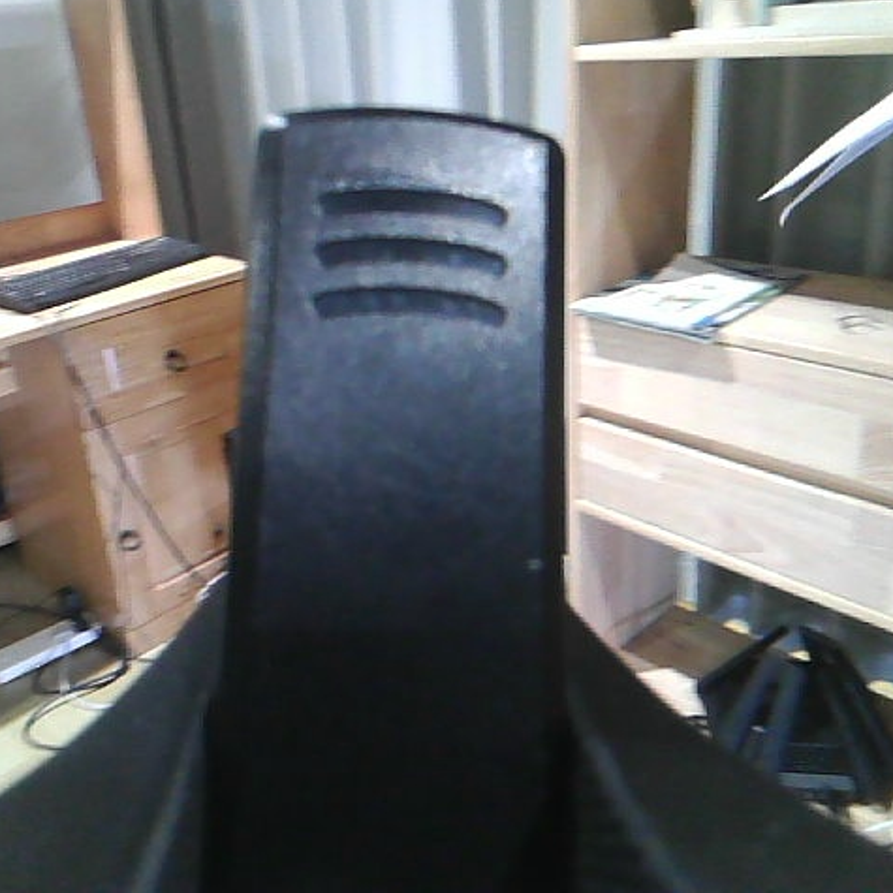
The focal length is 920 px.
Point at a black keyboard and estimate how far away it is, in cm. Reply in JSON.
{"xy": [85, 271], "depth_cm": 176.1}
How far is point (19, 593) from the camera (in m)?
2.15
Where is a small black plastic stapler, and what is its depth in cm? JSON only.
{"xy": [801, 717], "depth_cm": 132.1}
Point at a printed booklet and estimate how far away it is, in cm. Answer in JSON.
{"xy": [685, 299], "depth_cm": 123.5}
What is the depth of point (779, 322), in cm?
115.7
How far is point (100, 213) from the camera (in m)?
2.16
